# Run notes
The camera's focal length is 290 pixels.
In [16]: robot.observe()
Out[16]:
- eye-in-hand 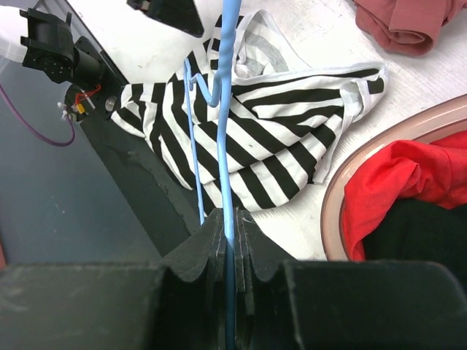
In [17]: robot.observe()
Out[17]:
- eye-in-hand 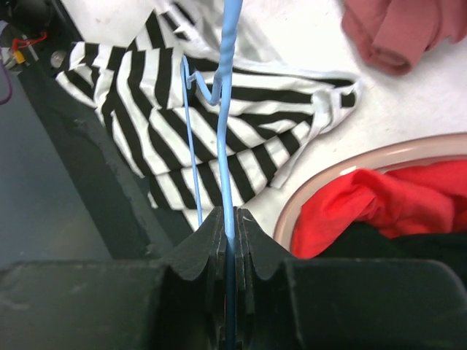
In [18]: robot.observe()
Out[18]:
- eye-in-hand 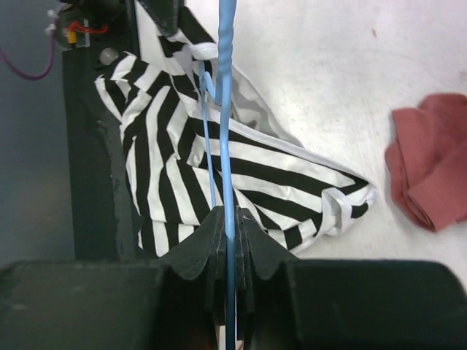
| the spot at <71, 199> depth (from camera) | 17.1 in |
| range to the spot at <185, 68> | 10.6 in |
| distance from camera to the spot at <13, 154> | 18.2 in |
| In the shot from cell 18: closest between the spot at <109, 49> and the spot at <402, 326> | the spot at <402, 326> |
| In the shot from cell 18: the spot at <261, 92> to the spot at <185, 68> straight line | 6.6 in |
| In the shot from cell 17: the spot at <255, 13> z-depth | 15.8 in |
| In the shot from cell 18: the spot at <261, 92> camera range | 16.3 in |
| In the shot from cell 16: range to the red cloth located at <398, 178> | 10.3 in |
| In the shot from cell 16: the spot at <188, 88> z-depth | 16.4 in |
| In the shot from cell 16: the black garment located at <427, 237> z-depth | 10.6 in |
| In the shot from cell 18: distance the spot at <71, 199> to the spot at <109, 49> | 9.6 in |
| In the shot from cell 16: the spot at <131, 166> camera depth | 20.3 in |
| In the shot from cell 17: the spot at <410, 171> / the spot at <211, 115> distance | 8.7 in |
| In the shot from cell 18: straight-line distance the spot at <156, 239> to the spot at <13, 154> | 11.9 in |
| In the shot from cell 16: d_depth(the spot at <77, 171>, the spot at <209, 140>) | 7.0 in |
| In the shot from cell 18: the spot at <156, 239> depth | 14.2 in |
